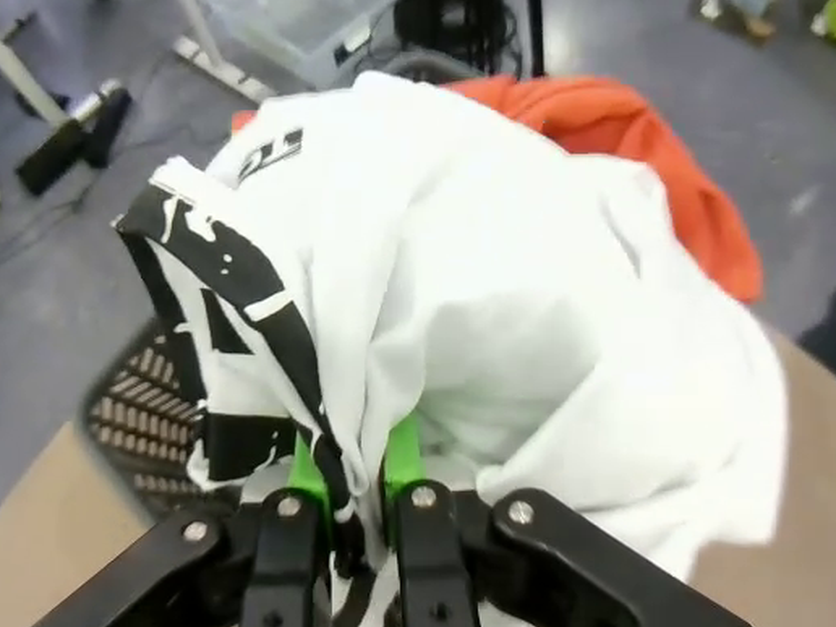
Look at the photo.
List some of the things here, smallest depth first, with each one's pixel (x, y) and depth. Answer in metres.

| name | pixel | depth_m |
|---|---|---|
| orange cloth | [584, 115] | 0.287 |
| brown plastic basket | [135, 418] | 0.324 |

